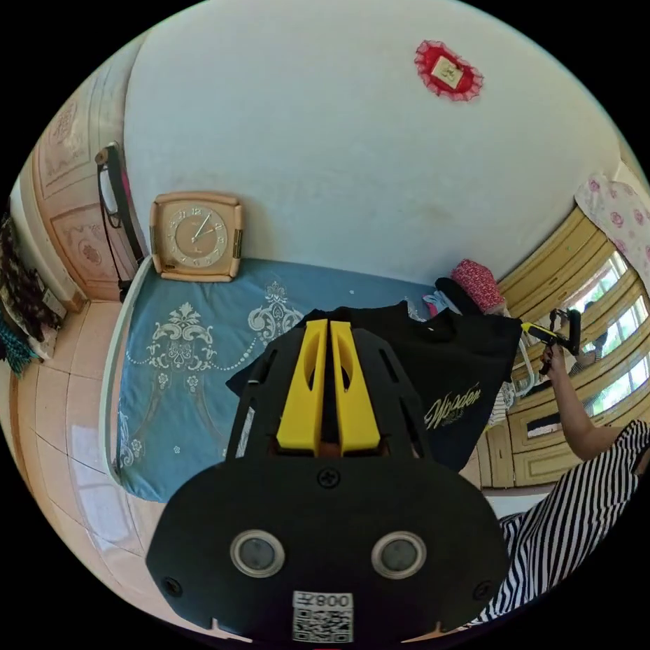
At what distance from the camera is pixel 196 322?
0.645 meters

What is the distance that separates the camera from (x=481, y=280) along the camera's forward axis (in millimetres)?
831

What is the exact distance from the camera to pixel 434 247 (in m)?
0.925

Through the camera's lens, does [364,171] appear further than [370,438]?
Yes

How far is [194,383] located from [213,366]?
0.088m

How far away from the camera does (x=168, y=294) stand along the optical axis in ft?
2.128

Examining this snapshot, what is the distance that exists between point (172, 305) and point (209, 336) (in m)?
0.218

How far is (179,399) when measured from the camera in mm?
508

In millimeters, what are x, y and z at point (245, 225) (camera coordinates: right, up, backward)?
(-328, 410, -714)

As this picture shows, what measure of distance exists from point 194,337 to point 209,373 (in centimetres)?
15.0

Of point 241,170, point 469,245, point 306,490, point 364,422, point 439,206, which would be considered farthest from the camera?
point 469,245

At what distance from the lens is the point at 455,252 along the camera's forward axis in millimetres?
965

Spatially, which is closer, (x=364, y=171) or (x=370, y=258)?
(x=364, y=171)

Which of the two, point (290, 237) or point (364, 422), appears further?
point (290, 237)

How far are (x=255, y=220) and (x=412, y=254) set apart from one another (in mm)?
807

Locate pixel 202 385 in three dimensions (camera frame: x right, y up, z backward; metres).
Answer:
(-0.407, -0.198, -0.557)

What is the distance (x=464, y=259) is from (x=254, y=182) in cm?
113.2

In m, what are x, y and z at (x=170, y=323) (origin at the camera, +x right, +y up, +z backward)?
(-0.583, 0.008, -0.605)

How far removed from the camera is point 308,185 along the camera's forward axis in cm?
61.0

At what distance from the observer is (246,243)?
2.603 feet

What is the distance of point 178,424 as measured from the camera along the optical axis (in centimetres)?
46.9

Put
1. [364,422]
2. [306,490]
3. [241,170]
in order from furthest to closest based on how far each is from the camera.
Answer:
[241,170] → [364,422] → [306,490]

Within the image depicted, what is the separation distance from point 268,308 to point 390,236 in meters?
0.659
